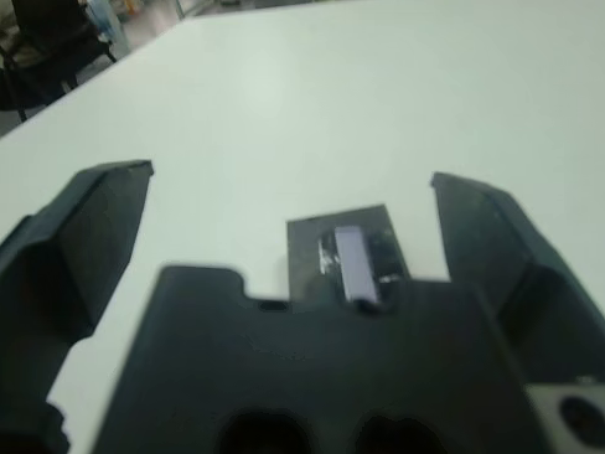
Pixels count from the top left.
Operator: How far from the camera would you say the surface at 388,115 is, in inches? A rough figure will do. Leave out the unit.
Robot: 12
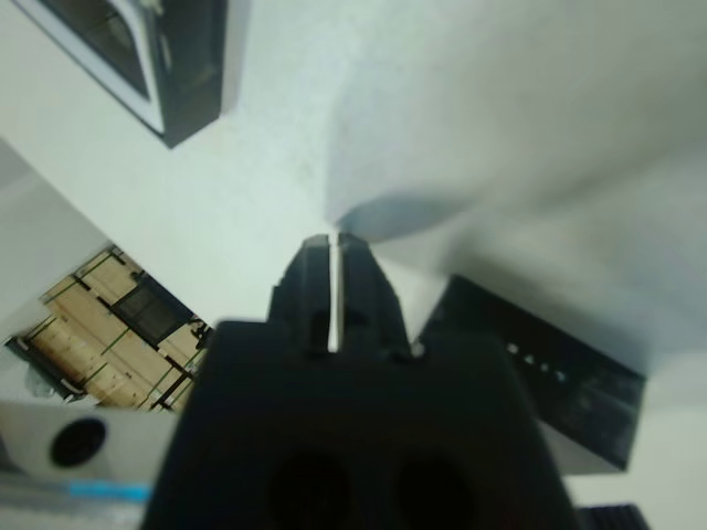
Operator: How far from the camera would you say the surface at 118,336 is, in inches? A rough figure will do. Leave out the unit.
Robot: 87
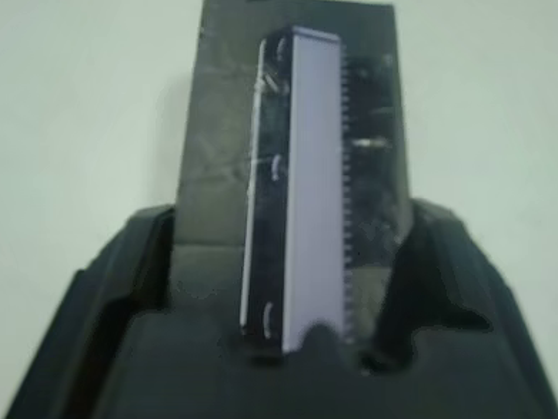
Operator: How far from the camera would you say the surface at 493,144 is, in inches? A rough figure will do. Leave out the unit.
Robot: 6
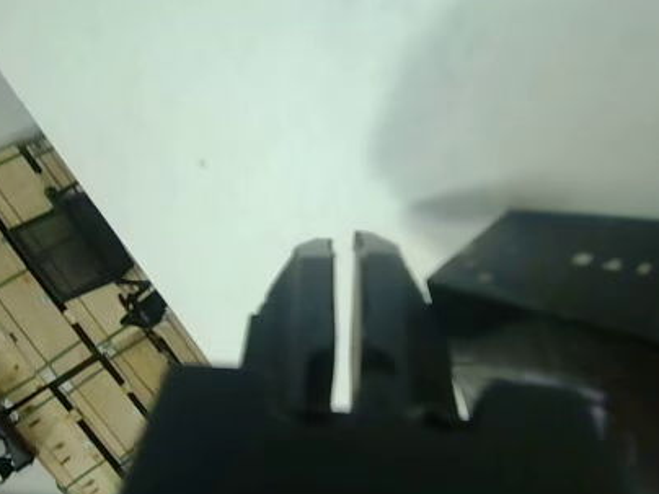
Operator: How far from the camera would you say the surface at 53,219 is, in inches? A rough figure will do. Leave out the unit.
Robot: 84
